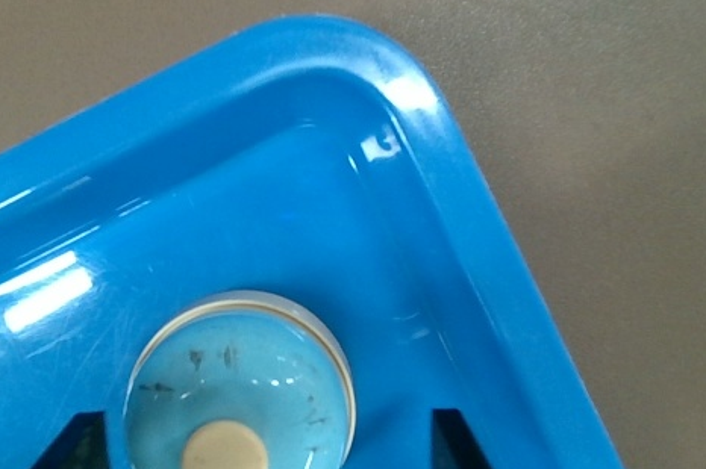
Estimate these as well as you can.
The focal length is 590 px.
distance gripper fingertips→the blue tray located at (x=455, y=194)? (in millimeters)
82 millimeters
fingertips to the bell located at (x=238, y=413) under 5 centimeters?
yes
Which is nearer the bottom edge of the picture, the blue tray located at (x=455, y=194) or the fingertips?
the fingertips
